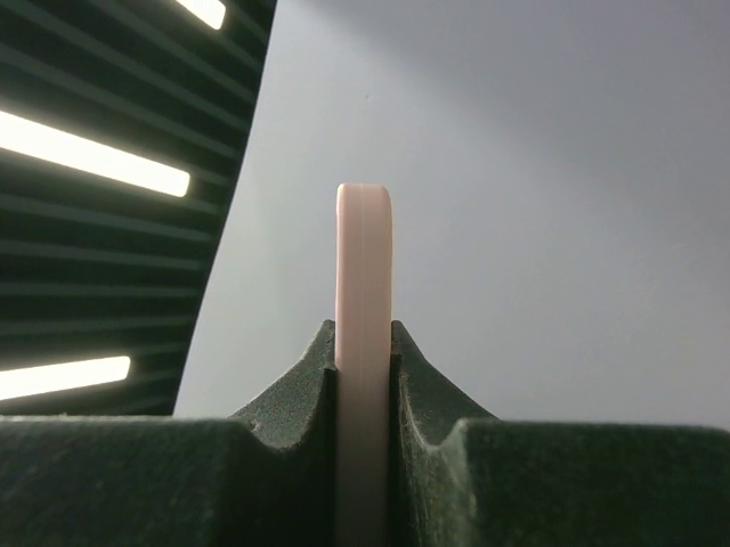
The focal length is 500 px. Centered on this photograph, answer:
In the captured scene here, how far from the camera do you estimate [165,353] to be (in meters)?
2.977

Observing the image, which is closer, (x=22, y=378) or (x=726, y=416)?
(x=726, y=416)

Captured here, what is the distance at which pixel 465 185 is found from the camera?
74.8cm

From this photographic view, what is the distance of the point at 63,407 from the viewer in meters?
2.524

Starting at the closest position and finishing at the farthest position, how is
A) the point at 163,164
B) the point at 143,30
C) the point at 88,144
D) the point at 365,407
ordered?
the point at 365,407 < the point at 88,144 < the point at 143,30 < the point at 163,164

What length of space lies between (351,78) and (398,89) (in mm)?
90

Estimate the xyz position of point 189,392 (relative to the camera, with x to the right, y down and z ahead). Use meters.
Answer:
(-0.345, 0.235, 0.974)

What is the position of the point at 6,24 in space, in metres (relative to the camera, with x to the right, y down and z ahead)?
(-1.422, -0.988, 1.971)

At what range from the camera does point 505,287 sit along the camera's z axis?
28.36 inches

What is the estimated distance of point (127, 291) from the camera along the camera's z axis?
2.676 meters

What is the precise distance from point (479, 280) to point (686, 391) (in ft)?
0.989

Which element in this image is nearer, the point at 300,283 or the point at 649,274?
the point at 649,274

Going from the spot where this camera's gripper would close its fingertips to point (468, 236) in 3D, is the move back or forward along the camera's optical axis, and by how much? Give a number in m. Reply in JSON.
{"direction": "forward", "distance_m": 0.595}

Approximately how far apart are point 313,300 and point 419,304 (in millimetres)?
191

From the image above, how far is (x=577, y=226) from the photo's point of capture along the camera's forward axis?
0.681 m

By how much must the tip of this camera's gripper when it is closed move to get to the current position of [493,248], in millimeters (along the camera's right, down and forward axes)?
(189, -54, 579)

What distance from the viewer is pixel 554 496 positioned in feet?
0.103

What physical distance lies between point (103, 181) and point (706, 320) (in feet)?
8.390

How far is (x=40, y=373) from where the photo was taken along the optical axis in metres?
2.373

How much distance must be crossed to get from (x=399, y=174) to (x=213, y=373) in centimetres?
51.4

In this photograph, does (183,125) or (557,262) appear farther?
(183,125)

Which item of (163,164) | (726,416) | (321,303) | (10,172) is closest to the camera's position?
(726,416)

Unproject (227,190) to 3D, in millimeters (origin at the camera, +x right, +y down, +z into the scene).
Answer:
(-840, -505, 3044)

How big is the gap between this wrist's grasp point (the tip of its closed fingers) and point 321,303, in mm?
705

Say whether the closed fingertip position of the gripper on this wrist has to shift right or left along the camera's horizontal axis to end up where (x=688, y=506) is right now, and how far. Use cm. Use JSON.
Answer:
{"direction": "right", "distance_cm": 2.1}

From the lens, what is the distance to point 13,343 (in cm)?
228.1

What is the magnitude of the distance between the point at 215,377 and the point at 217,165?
2.249 m
